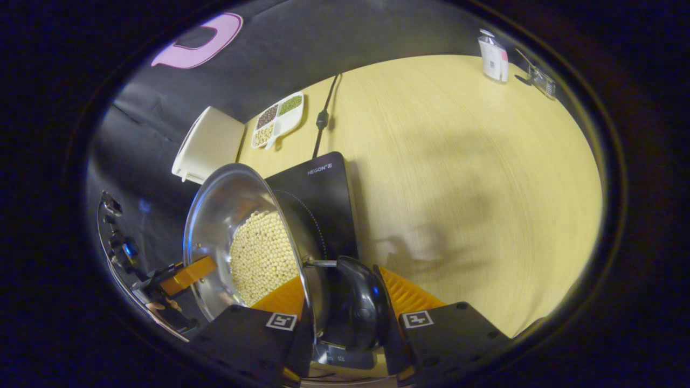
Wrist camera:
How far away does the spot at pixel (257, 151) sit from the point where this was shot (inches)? 12.2 in
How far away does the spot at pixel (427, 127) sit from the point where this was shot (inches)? 7.1 in
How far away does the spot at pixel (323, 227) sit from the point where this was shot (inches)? 6.7 in
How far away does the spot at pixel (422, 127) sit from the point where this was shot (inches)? 7.2 in
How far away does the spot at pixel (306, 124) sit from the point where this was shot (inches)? 10.4 in
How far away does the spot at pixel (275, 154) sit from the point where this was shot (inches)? 10.9 in
